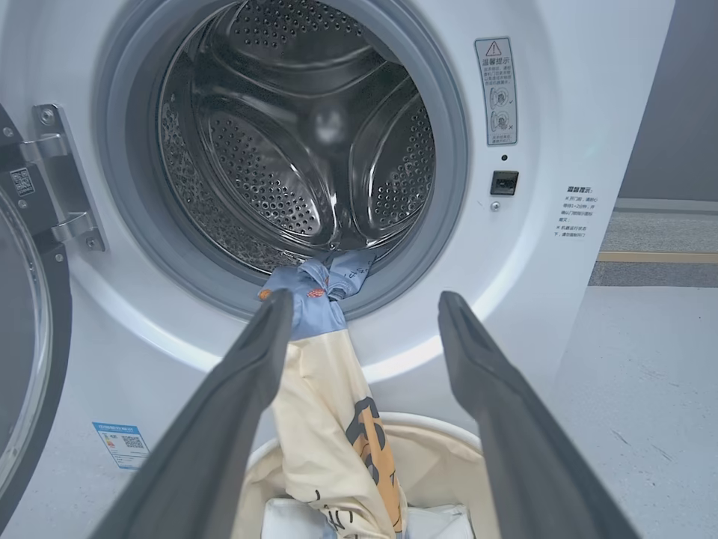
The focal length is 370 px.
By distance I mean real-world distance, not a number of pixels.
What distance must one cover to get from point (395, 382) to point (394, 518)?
0.143m

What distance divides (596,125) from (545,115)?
0.040 meters

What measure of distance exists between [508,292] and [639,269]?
98.6cm

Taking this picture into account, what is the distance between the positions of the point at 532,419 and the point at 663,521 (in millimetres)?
702

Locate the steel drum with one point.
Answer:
(290, 135)

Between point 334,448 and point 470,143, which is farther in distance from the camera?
point 334,448

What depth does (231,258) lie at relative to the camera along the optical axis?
1.503 ft

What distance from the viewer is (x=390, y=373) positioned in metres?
0.419

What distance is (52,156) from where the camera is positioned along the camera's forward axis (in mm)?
320

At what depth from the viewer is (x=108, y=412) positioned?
48.5cm

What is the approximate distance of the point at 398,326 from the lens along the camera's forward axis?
0.408 m

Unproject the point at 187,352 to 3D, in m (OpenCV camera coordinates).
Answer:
(-0.199, 0.097, 0.431)

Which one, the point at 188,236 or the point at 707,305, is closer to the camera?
the point at 188,236

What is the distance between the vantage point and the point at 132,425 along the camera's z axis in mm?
493

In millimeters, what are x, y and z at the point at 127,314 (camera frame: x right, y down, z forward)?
(-255, 50, 409)

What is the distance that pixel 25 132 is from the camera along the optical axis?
30.9 centimetres

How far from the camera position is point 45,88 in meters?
0.302

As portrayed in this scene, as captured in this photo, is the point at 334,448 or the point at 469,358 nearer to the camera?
the point at 469,358
